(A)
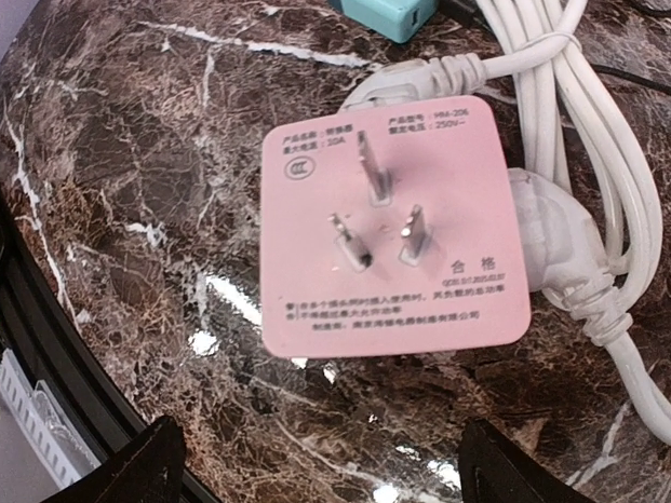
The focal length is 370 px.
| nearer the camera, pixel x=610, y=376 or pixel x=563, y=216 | Pixel x=563, y=216. |
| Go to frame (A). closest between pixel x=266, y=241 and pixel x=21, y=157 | Pixel x=266, y=241. |
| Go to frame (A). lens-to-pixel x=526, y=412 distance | 4.8in. |
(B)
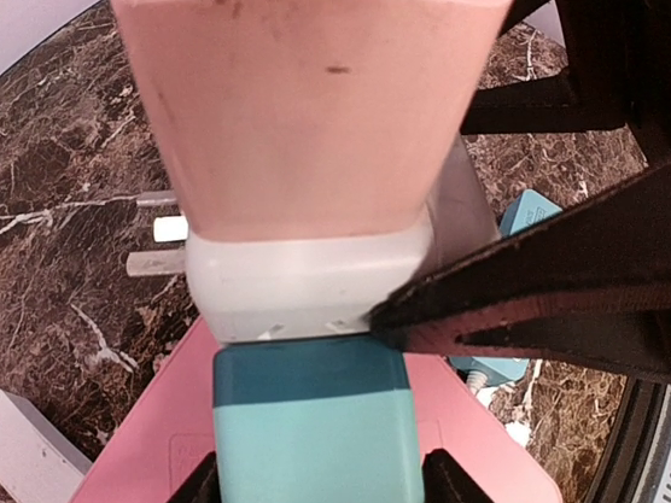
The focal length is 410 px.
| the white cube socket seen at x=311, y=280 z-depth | 2.5in. |
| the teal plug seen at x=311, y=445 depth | 2.8in. |
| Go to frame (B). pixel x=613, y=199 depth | 1.7in. |
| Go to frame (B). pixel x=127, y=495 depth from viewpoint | 3.4in. |
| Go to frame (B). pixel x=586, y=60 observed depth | 3.5in. |
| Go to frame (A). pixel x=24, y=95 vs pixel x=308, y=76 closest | Pixel x=308, y=76. |
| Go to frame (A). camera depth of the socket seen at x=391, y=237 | 3.1in. |
